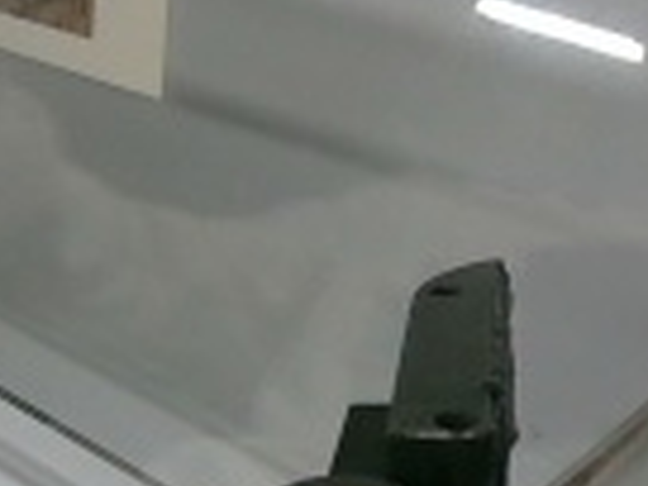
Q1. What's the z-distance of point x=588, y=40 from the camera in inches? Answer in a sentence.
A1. The depth of point x=588, y=40 is 8.1 inches.

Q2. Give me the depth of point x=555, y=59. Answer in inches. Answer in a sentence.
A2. From the look of it, point x=555, y=59 is 8.2 inches from the camera.

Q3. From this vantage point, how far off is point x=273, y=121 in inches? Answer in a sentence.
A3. Point x=273, y=121 lies at roughly 9.2 inches from the camera.

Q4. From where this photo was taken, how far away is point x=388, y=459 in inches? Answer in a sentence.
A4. The camera sees point x=388, y=459 at a depth of 3.0 inches.

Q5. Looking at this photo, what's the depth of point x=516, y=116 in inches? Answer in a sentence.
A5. The depth of point x=516, y=116 is 8.2 inches.

